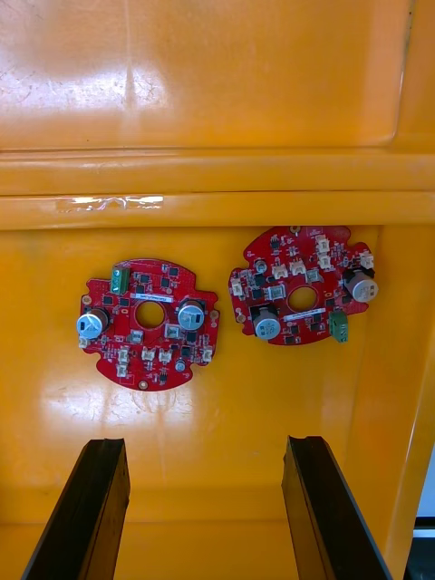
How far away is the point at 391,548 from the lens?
0.23 m

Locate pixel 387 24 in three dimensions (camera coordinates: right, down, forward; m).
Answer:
(0.096, -0.138, 0.189)

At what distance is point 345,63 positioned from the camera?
0.640ft

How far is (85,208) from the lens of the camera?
6.20 inches

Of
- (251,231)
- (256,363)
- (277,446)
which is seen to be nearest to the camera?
(251,231)

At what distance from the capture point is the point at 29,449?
0.28 metres

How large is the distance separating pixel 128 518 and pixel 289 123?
0.34m

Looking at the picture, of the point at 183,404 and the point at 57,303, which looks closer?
the point at 57,303

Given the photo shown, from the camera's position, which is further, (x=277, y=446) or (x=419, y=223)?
(x=277, y=446)

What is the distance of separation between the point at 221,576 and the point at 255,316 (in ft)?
0.71

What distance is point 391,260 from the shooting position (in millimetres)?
214

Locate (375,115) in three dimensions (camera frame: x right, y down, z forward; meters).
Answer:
(0.096, -0.096, 0.203)

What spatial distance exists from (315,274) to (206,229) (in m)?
0.07

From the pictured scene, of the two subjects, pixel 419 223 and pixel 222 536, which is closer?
pixel 419 223

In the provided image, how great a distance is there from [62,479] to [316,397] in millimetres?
218

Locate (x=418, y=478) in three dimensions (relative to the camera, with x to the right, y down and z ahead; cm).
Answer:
(12.4, 11.7, 20.8)

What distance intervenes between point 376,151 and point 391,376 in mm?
132

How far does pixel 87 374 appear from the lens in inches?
10.14

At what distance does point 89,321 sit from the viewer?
8.56 inches

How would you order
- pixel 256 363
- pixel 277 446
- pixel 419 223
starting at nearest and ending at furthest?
1. pixel 419 223
2. pixel 256 363
3. pixel 277 446

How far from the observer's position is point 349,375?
0.26 metres

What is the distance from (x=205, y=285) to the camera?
0.23 metres

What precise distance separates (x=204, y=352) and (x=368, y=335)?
113mm
